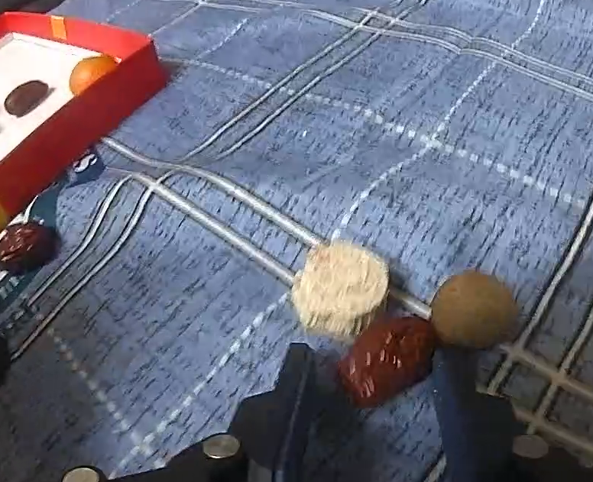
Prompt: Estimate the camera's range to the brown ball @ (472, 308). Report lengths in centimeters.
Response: Its depth is about 11.6 centimeters.

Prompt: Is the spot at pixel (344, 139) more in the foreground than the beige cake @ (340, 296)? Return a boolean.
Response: false

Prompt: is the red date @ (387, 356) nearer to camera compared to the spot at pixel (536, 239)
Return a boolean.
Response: true

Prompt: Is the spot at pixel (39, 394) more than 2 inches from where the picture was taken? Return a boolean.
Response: true

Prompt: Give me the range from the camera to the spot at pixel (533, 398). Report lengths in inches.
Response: About 4.4 inches.

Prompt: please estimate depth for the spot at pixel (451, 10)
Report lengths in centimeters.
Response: Looks like 24.9 centimeters.

